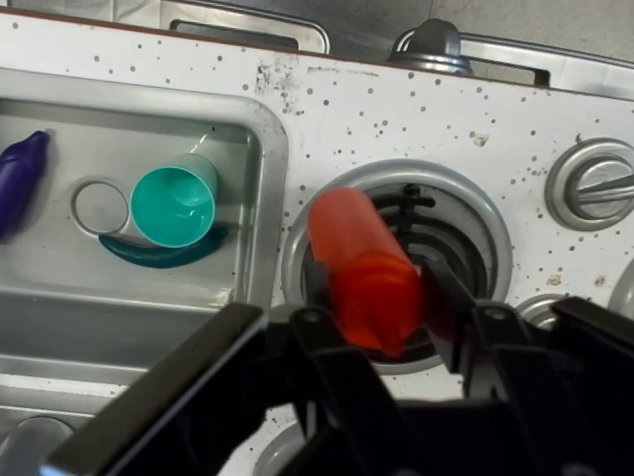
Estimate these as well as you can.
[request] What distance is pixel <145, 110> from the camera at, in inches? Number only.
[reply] 10.0
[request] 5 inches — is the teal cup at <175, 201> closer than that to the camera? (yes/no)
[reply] no
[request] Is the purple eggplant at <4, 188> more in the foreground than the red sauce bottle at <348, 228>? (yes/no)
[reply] no
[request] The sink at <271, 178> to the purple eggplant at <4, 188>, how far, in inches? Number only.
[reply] 7.5
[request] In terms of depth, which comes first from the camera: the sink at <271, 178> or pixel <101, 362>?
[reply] sink at <271, 178>
